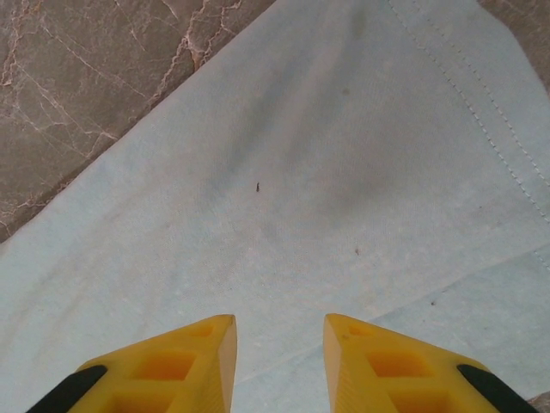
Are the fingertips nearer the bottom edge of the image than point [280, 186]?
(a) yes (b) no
(a) yes
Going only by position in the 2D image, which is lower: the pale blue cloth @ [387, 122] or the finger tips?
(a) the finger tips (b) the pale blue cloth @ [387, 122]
(a) the finger tips
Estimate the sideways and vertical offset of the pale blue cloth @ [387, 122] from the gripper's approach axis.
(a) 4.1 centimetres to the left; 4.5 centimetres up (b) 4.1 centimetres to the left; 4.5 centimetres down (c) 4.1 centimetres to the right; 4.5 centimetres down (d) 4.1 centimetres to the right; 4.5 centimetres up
(d) 4.1 centimetres to the right; 4.5 centimetres up
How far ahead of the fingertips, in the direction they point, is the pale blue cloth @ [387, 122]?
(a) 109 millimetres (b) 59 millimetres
(b) 59 millimetres
